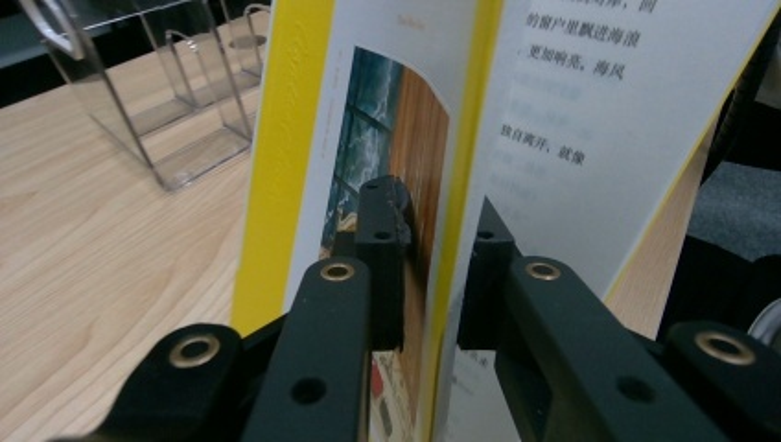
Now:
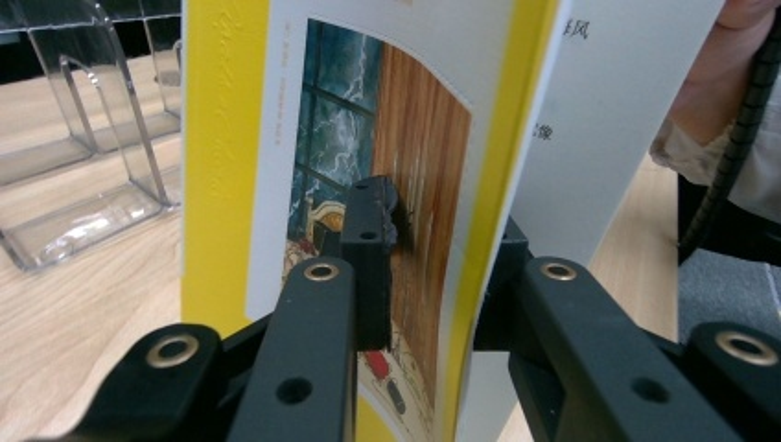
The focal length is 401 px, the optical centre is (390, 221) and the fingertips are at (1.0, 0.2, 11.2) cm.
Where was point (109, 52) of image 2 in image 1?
[204, 22]
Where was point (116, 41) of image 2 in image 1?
[209, 12]
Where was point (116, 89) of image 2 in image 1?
[212, 52]
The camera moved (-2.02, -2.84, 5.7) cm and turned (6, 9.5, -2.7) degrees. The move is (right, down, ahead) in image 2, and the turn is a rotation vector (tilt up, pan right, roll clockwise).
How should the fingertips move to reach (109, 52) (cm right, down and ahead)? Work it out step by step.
Match in image 1: (204, 22)
Lens distortion: small
Without the rotation = (204, 22) rotated by (-6, -9.5, 2.7) degrees = (137, 46)
Shift in x = 137 - 109 = 28 px
Pixels from centre = 137 - 390 = -253 px
Depth = (focal length * move right - pixels from centre * move ahead) / shift = (401 * (-2.02) - (-253) * 5.7) / 28 = (-810.02 - (-1442.1)) / 28 = 632.08 / 28 = 22.6 cm
Right of the camera ~ -16.1 cm
Down from the camera ~ -9.6 cm
Offset = (right, down, depth) - fingertips = (-16.1, -9.6, 22.6) - (1.0, 0.2, 11.2) = (-17.1, -9.8, 11.4) cm
Would closing now pinch that exact spot? no
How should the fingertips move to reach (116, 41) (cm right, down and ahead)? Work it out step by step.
Match in image 1: (209, 12)
Lens distortion: small
Without the rotation = (209, 12) rotated by (-6, -9.5, 2.7) degrees = (144, 37)
Shift in x = 144 - 116 = 28 px
Pixels from centre = 144 - 390 = -246 px
Depth = (focal length * move right - pixels from centre * move ahead) / shift = (401 * (-2.02) - (-246) * 5.7) / 28 = (-810.02 - (-1402.2)) / 28 = 592.18 / 28 = 21.1 cm
Right of the camera ~ -14.6 cm
Down from the camera ~ -9.6 cm
Offset = (right, down, depth) - fingertips = (-14.6, -9.6, 21.1) - (1.0, 0.2, 11.2) = (-15.6, -9.8, 9.9) cm
Would closing now pinch that exact spot? no
